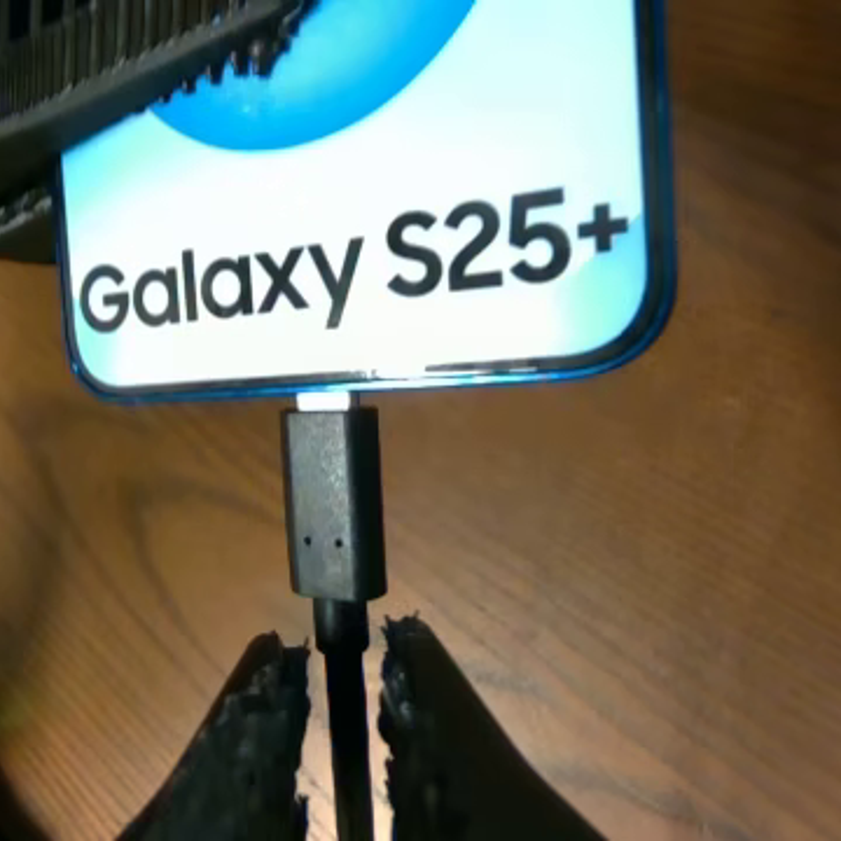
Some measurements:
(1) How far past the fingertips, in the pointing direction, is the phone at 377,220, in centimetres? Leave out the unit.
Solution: 1.1
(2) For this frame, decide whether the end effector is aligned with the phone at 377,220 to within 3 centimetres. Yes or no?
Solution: no
